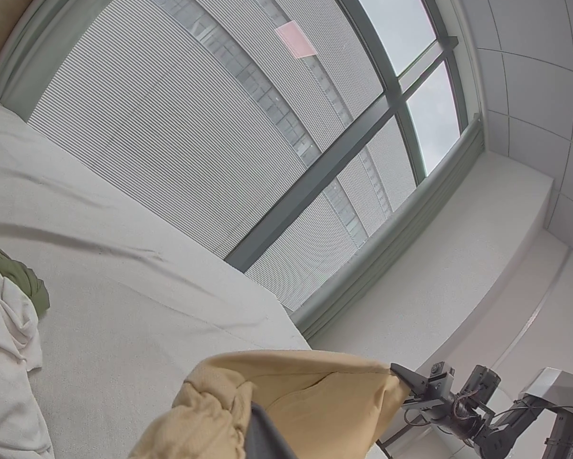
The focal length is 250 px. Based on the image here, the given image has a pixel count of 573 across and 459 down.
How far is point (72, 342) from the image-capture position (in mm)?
222

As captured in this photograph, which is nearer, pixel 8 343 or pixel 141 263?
pixel 8 343

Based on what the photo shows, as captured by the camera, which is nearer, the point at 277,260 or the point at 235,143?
the point at 235,143

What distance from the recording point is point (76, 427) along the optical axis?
5.49 inches

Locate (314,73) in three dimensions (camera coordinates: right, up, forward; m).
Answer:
(0.191, 0.881, 1.331)

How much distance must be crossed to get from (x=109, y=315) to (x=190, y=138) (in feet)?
3.312

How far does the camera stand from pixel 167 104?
39.41 inches

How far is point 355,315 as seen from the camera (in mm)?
2014

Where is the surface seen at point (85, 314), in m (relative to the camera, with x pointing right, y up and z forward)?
(-0.304, -0.122, 0.277)

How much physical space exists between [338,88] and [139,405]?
1715mm

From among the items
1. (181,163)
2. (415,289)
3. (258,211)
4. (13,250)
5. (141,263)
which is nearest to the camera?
(13,250)

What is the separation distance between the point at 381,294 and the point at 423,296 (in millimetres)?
338

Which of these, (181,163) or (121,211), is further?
(181,163)

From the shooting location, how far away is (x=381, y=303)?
1.973 m

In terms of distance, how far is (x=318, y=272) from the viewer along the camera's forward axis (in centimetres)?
186.7

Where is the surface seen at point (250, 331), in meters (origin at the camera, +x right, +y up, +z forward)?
(-0.113, -0.342, 0.776)

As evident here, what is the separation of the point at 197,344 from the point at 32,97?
43.41 inches

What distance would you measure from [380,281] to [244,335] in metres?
1.651

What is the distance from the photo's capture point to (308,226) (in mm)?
1622

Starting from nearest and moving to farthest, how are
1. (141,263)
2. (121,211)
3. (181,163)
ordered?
1. (141,263)
2. (121,211)
3. (181,163)

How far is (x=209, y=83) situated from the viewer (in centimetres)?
106.9

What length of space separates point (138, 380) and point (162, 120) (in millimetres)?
1105

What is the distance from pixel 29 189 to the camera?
35.9 centimetres
